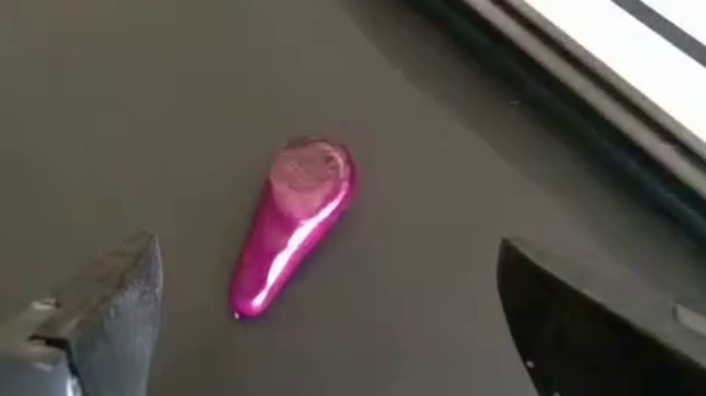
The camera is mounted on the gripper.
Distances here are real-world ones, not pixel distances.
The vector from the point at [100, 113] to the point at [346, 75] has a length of 0.090 m.
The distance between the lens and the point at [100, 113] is 0.172 m.
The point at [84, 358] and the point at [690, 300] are 0.183 m apart.
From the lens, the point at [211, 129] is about 0.176 m away.
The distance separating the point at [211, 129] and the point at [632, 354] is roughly 0.141 m.
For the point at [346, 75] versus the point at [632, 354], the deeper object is the point at [346, 75].
